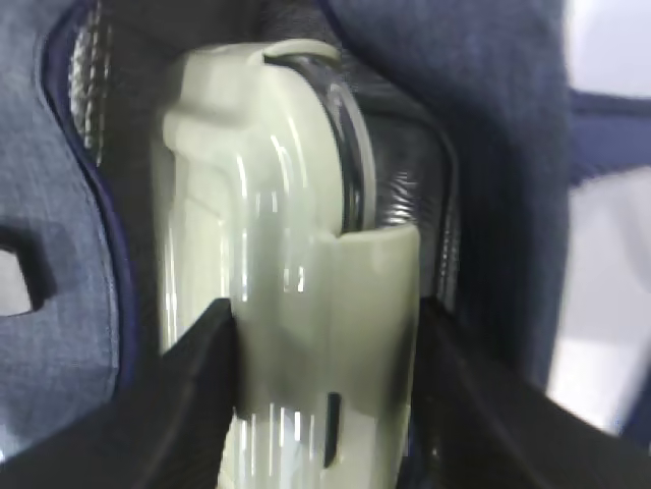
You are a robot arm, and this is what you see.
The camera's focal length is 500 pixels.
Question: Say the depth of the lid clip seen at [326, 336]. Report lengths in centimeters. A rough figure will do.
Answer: about 9 cm

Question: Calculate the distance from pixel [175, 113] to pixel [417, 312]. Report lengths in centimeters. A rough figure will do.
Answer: about 8 cm

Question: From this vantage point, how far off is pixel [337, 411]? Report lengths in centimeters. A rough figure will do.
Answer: about 10 cm

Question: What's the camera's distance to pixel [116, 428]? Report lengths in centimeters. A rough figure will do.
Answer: about 7 cm

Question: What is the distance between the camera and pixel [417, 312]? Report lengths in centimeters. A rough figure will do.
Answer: about 11 cm

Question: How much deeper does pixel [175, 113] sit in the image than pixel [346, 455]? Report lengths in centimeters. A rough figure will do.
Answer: about 3 cm

